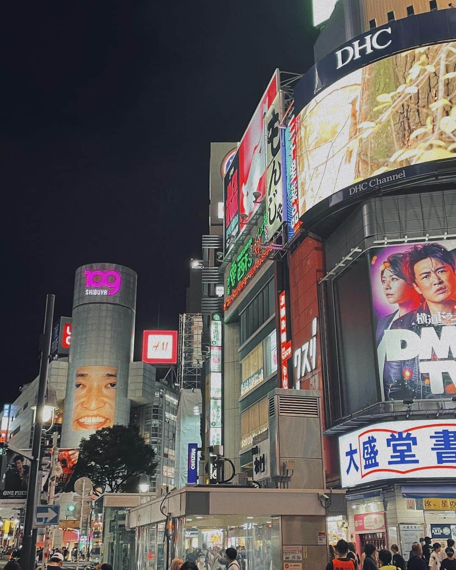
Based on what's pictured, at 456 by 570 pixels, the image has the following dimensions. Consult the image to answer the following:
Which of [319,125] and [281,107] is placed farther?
[281,107]

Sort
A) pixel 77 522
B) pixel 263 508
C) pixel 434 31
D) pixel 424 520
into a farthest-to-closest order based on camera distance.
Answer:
pixel 77 522 → pixel 434 31 → pixel 424 520 → pixel 263 508

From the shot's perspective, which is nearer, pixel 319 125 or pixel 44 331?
pixel 44 331

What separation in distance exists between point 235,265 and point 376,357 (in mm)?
22696

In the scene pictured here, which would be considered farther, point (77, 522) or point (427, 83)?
point (77, 522)

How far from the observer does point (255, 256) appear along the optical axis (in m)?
33.3

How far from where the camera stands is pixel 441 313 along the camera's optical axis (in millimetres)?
22062

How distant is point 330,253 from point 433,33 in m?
9.92

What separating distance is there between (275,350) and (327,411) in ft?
33.3

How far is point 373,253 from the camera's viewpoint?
23.9 meters

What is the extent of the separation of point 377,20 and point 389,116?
471 inches

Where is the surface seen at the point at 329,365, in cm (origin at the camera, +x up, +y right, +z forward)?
(-340, 430, 2592)

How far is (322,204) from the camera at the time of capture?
2617cm

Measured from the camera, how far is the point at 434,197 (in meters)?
23.8

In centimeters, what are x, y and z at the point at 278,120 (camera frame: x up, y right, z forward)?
(948, 292, 3528)

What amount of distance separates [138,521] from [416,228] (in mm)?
15150

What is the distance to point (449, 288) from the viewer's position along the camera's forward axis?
22219 mm

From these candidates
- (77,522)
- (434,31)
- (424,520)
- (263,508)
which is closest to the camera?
(263,508)

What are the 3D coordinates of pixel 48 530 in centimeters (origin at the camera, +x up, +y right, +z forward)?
(-899, -659, 2238)

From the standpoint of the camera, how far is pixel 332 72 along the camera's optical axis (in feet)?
88.8

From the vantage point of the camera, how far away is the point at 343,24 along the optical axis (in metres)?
35.5

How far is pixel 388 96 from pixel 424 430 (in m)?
13.0

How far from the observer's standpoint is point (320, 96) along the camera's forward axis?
27.8 metres
